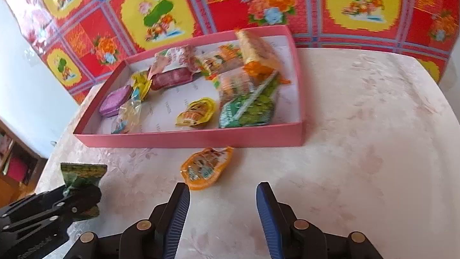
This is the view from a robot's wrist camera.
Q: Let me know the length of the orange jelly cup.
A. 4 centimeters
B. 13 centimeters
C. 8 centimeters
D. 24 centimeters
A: A
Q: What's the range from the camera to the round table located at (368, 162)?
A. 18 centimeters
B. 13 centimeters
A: B
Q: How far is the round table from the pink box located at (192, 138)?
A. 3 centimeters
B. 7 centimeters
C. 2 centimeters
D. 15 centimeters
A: D
